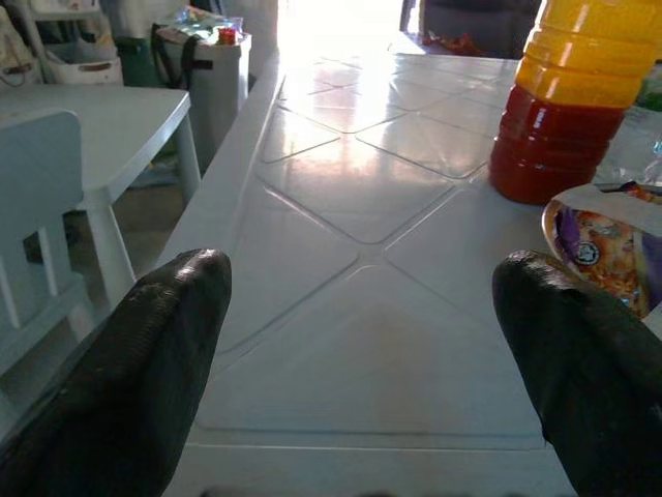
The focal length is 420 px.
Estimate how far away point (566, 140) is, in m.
0.249
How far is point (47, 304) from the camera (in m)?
0.768
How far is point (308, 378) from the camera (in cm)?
14.6
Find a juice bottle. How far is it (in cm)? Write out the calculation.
Position in the image: (590, 52)
Edge pixels: (517, 75), (622, 113)
Size in the image = √((622 - 517)² + (113 - 75)²) = 112 px
Physical size ≈ 6.6 cm
Distance = focal length · physical size / size in the image = 420 · 6.6 / 112 = 24.8 cm
